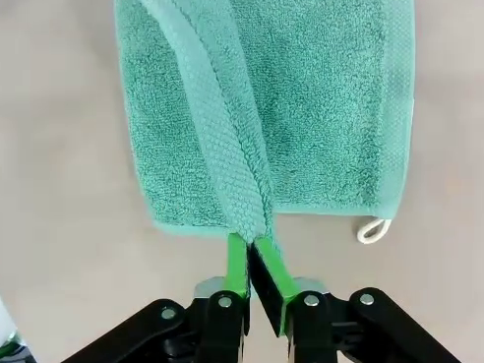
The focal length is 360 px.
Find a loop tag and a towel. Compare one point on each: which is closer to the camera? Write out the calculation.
Loop tag: pixel (371, 229), depth ≈ 26.2 cm
Towel: pixel (323, 71), depth ≈ 22.1 cm
Depths: 22.1 < 26.2
Closer to the camera: towel
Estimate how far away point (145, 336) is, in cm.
8.3
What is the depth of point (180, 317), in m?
0.09
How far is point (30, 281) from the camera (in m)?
0.30
